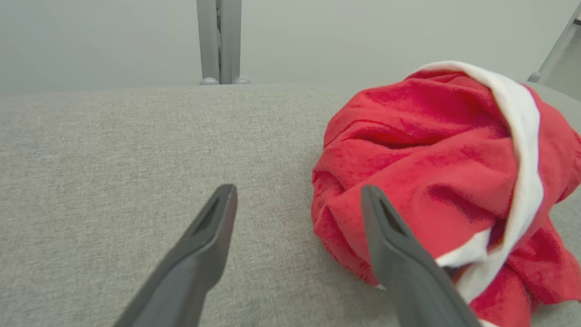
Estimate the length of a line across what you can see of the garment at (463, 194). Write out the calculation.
Actual span ≈ 15.7 cm
Edges: (337, 113), (580, 270)
Span in the image = sqrt((580 - 337)^2 + (270 - 113)^2) = 289 px
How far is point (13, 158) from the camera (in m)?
0.201
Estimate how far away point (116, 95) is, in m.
0.294
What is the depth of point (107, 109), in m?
0.266
